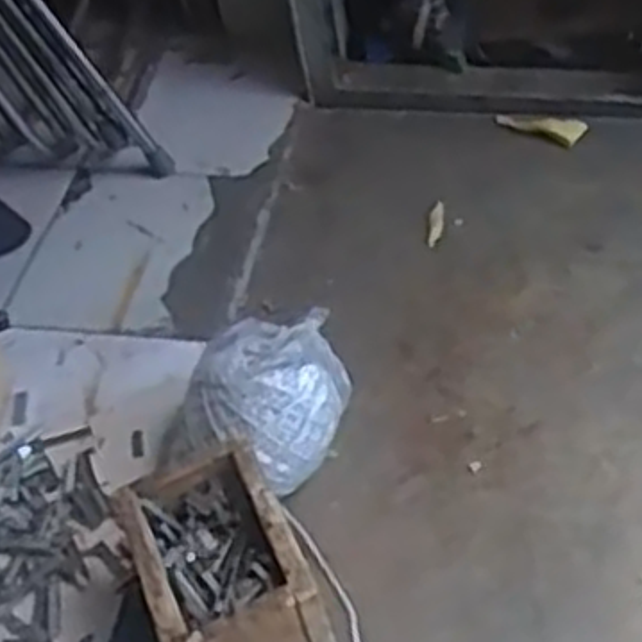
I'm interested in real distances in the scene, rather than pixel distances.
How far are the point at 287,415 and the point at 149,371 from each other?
0.28 metres

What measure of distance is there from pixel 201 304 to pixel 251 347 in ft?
0.81

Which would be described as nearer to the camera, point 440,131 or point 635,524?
point 635,524

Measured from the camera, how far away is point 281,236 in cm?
154.1

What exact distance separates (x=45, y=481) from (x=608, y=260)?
71.5 centimetres

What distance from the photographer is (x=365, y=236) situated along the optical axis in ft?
4.97

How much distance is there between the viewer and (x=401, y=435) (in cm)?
130.1

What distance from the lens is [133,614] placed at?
121.5 centimetres

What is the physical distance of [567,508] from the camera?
1.22 meters

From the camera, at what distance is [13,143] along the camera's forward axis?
1.62 meters

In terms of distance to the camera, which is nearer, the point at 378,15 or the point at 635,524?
the point at 635,524

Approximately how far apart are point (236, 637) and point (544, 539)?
35.3 cm

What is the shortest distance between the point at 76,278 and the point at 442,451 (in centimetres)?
52.4

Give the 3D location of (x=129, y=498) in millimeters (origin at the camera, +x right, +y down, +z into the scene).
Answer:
(-178, 165, 1140)

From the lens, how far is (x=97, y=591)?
4.051 feet

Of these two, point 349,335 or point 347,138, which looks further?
point 347,138

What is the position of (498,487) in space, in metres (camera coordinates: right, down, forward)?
(0.192, 0.179, 1.246)

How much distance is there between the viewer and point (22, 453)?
1335 mm

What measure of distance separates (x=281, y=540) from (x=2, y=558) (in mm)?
349

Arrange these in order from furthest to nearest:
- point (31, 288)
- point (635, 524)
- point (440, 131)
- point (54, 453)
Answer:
point (440, 131), point (31, 288), point (54, 453), point (635, 524)

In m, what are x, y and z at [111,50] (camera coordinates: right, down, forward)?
(-0.323, -0.420, 1.794)

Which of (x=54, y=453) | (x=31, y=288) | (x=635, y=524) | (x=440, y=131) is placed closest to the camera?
(x=635, y=524)

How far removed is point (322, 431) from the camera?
47.74 inches
